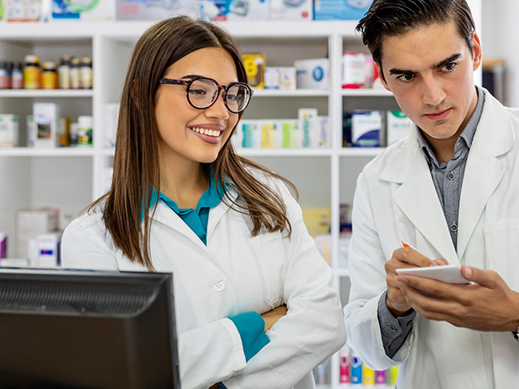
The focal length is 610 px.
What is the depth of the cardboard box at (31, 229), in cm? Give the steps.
Opposite edges: (25, 209), (25, 258)
Real size ~ 27.8 cm
Size in pixels = 258 - 209 = 49 px
Depth = focal length * real size / size in pixels = 610 * 27.8 / 49 = 346.1 cm
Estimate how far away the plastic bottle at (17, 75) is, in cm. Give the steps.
Opposite edges: (17, 62), (17, 89)
Real size ~ 14.9 cm
Size in pixels = 89 - 62 = 27 px
Depth = focal length * real size / size in pixels = 610 * 14.9 / 27 = 336.6 cm
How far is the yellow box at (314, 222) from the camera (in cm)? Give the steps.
Opposite edges: (303, 219), (330, 219)
Real size ~ 15.6 cm
Size in pixels = 330 - 303 = 27 px
Depth = focal length * real size / size in pixels = 610 * 15.6 / 27 = 352.4 cm
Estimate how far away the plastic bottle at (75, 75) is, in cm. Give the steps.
Opposite edges: (74, 57), (75, 89)
Real size ~ 17.6 cm
Size in pixels = sqrt((75 - 74)**2 + (89 - 57)**2) = 32 px
Depth = focal length * real size / size in pixels = 610 * 17.6 / 32 = 335.5 cm
